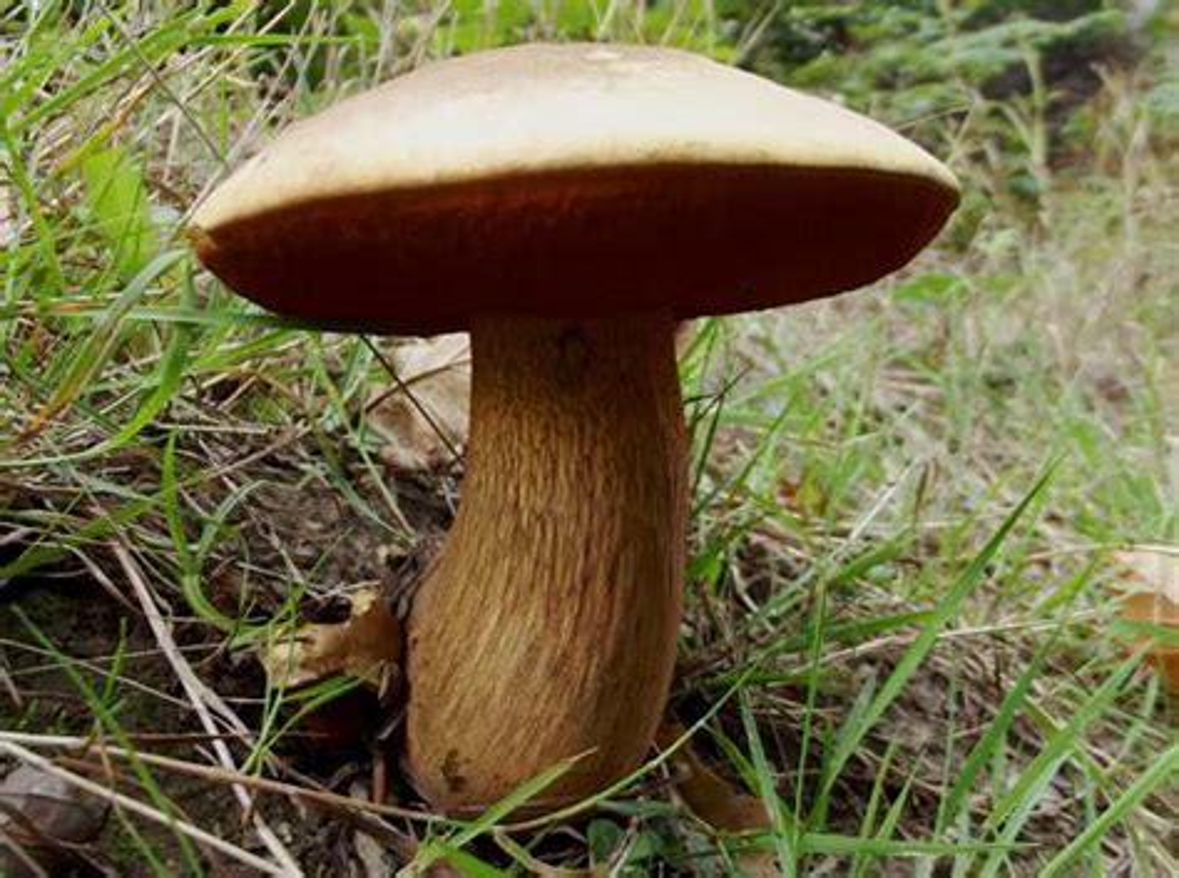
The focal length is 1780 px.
Measured side to side, is the mushroom at (565, 344) larger than 70 mm? (Y/N)

Y.

Give me the width of the mushroom stem, please.

41 mm.

Find the distance between the mushroom stem and the camera.

304 mm.

How long does the mushroom cap at (565, 195) measure from end to end?

108 mm.

Estimate depth: the mushroom cap at (565, 195).

242 mm.

